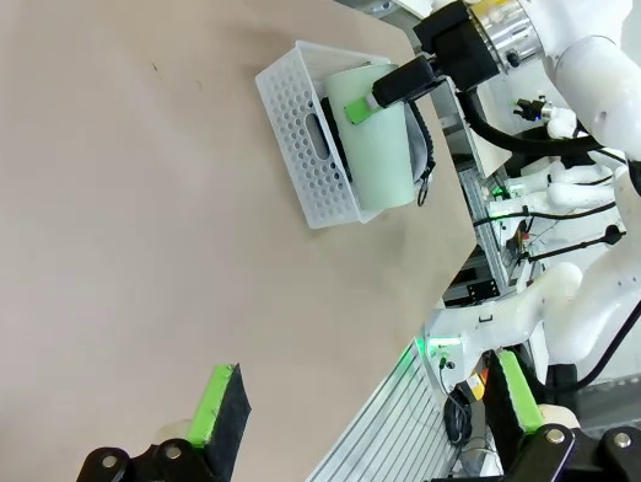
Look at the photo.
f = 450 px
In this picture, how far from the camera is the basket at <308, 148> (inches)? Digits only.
19.4
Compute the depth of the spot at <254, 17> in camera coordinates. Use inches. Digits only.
20.9
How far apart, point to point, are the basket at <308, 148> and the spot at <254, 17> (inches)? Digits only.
8.1
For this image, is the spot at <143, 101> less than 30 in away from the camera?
yes
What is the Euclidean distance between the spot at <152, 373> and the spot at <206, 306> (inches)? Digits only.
3.2
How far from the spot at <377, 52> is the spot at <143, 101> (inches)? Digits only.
25.0
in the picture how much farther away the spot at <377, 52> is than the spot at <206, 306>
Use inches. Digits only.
19.3
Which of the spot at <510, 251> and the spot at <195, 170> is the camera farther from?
spot at <510, 251>
